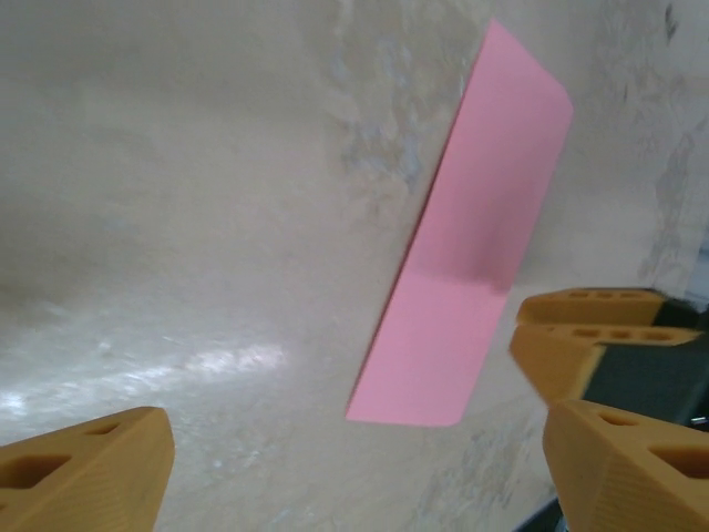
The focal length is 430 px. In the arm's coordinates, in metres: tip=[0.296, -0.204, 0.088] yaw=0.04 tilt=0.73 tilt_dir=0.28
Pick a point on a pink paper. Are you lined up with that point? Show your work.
Pink paper: at (441, 315)
Spot straight below the gripper: (215, 317)
Gap right in the picture ≈ 0.122 m
Gap up in the picture ≈ -0.033 m
Picture right, in the arm's axes = (cos(yaw), sin(yaw)) = (cos(0.04), sin(0.04)) = (0.999, 0.040)
Picture up, in the arm's axes = (-sin(yaw), cos(yaw)) = (-0.040, 0.999)
Move = gap right × picture right + gap up × picture up = 0.122 × (0.999, 0.040) + (-0.033) × (-0.040, 0.999) = (0.123, -0.028) m
Goal = tip + move = (0.296, -0.204) + (0.123, -0.028) = (0.419, -0.232) m
Length of the move = √(0.123² + (-0.028)²) = 0.126 m
Lined up (within 0.02 m)? 0.126 ≥ 0.02, so no
